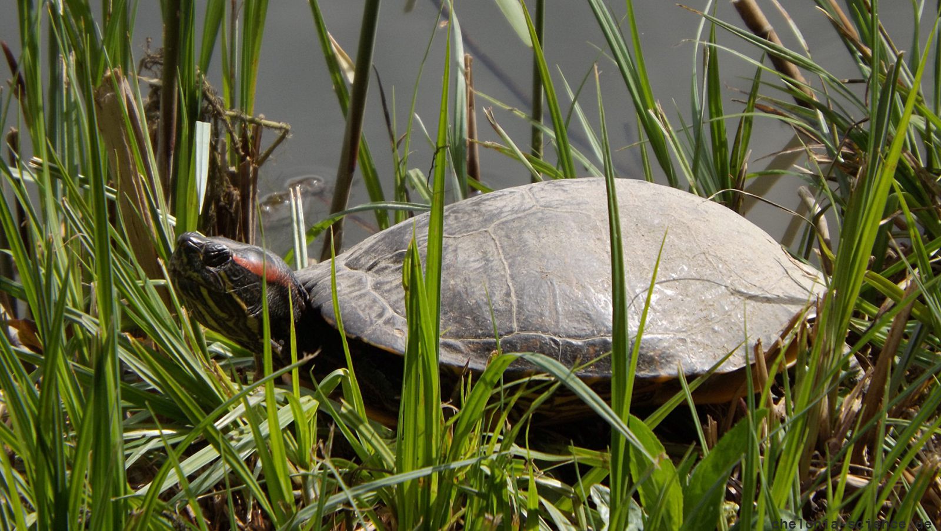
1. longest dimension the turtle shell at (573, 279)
Around 21.5 centimetres.
